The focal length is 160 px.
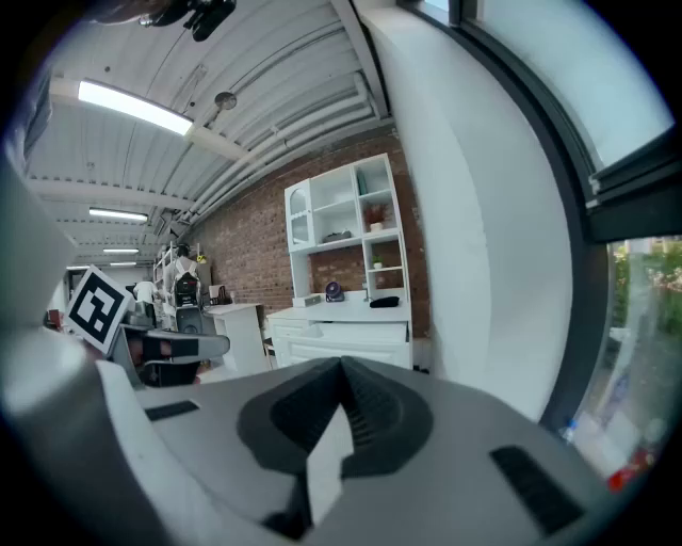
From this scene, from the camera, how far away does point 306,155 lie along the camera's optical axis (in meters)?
1.743

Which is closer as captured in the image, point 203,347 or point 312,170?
point 203,347

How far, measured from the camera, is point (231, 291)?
235.1 cm

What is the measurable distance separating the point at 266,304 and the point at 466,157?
2.292m

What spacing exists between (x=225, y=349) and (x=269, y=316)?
1.082 meters

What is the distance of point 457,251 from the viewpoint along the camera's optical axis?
471 mm

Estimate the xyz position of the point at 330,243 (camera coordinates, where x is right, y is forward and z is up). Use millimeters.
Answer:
(-90, 1315, 257)

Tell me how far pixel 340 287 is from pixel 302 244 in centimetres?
51.7

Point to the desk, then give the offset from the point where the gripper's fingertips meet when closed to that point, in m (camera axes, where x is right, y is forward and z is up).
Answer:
(343, 334), offset (0.019, 0.834, -0.308)

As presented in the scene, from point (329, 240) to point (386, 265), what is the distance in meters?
0.552

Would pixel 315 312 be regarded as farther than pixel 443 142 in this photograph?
Yes

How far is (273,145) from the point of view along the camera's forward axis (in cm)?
154.4

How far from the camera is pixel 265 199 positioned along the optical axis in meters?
1.994

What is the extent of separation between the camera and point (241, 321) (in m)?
1.739

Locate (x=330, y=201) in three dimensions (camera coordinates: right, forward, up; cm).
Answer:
(-10.8, 152.5, 73.8)

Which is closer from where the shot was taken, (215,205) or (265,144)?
(265,144)

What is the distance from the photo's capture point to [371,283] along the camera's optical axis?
1.242 meters

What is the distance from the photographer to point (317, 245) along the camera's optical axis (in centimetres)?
135.0
